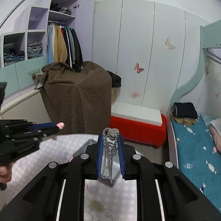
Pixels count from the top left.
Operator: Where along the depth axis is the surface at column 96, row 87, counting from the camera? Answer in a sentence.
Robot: The depth is 810 millimetres.
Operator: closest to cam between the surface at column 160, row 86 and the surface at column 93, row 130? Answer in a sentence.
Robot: It looks like the surface at column 93, row 130 is nearer.
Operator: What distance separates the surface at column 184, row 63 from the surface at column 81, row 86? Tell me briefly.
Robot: Looks like 1170 millimetres.
